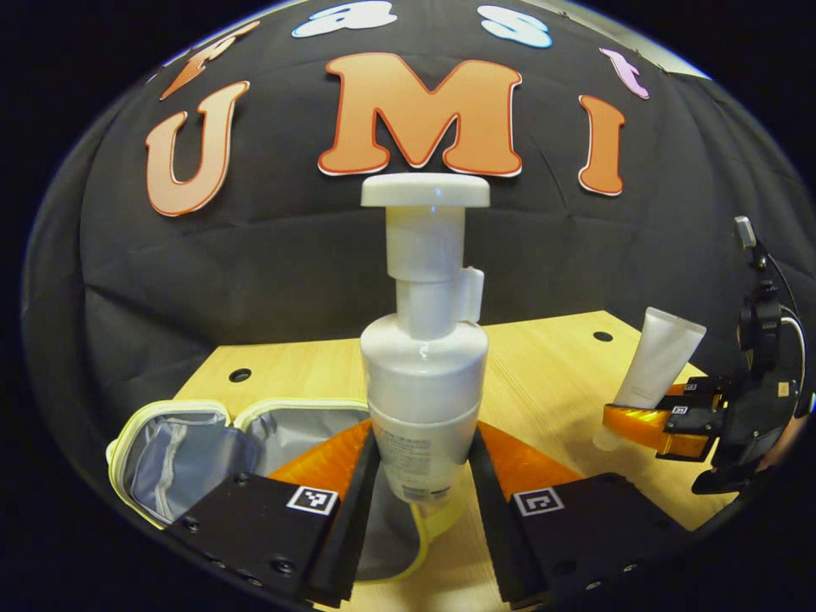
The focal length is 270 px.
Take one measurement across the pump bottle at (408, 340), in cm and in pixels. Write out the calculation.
Actual size ≈ 4.4 cm
Edges: (360, 340), (488, 342)
Apparent size = √((488 − 360)² + (342 − 340)²) = 128 px
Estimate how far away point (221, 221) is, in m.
0.395
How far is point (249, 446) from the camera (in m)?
0.265
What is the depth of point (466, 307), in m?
0.096
